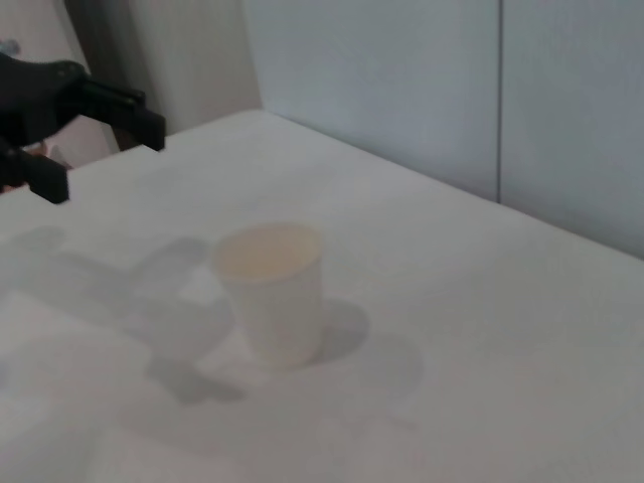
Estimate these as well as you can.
The point at (63, 305) or the cup seen at (273, 292), farther from camera?
a) the cup seen at (273, 292) b) the point at (63, 305)
b)

camera to the point at (404, 357) longer than camera to the point at (490, 216)?
a) Yes b) No
b)

Is the point at (74, 198) at a shallower depth than the point at (516, 25)?
a) Yes b) No
b)

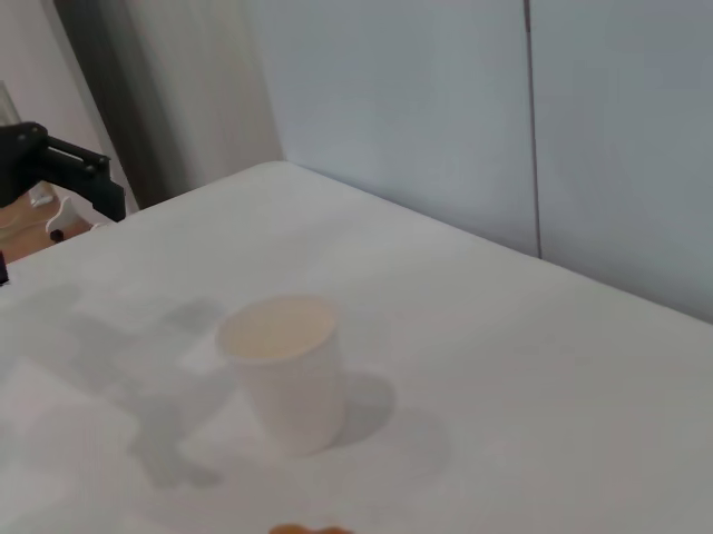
The point at (269, 418) or the point at (411, 60), farther from camera?
a) the point at (411, 60) b) the point at (269, 418)
a)

camera to the point at (222, 27) longer than camera to the point at (27, 403)?
a) Yes b) No
a)

Is the point at (631, 366) at a shallower depth than the point at (421, 144)?
a) No b) Yes
b)

